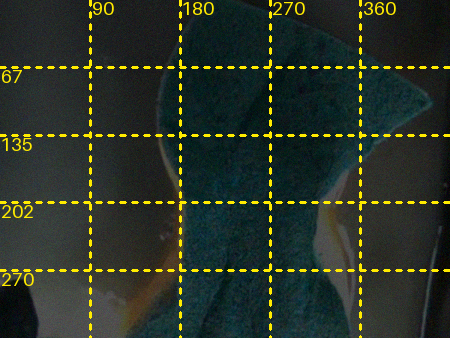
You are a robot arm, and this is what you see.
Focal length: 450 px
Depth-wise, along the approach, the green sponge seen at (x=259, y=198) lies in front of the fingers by 37 millimeters.
